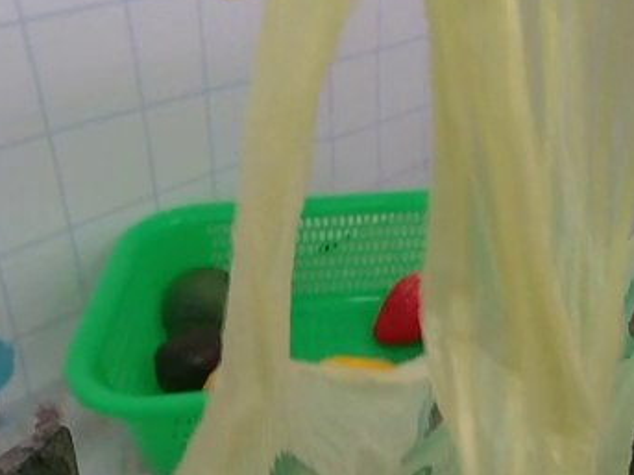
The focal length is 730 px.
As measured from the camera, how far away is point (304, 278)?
2.161 ft

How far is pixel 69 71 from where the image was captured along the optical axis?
546 mm

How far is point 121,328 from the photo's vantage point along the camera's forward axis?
1.716 ft

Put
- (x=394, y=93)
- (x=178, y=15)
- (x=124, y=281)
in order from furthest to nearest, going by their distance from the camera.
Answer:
(x=394, y=93)
(x=178, y=15)
(x=124, y=281)

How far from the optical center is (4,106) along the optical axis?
0.523 m

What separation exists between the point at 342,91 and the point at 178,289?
0.273 metres

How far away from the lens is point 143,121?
0.600 metres

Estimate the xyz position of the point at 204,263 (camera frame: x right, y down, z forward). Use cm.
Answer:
(-9.9, 2.2, 64.4)

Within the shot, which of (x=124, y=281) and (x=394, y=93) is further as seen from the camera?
(x=394, y=93)

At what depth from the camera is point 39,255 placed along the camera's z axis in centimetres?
57.9

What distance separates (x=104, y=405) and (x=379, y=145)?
473 mm

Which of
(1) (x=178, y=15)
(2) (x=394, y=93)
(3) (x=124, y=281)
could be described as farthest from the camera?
(2) (x=394, y=93)

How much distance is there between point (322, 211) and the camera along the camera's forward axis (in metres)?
0.636

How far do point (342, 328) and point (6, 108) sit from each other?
316mm

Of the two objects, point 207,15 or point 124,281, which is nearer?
point 124,281

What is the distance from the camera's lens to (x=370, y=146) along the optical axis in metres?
0.795

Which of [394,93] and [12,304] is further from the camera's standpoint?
[394,93]

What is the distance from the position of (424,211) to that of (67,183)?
297 mm

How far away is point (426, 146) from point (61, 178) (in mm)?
444

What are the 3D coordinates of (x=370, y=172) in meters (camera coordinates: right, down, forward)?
(0.061, -0.073, 0.809)

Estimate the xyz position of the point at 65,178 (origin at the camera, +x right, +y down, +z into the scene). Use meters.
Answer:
(-0.196, -0.046, 0.572)

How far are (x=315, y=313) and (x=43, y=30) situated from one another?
0.316 m

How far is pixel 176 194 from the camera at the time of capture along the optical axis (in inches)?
25.47
